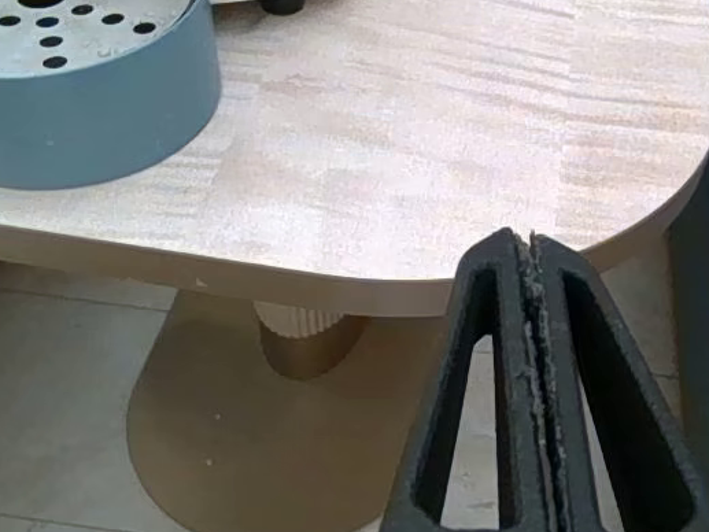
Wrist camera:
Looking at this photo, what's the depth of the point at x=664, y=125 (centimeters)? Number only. 34.5
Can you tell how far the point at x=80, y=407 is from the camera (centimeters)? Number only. 113.9
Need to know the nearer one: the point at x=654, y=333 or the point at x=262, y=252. point at x=262, y=252
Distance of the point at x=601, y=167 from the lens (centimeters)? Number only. 32.9
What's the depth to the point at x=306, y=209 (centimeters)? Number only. 32.2
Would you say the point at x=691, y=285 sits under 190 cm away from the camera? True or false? true
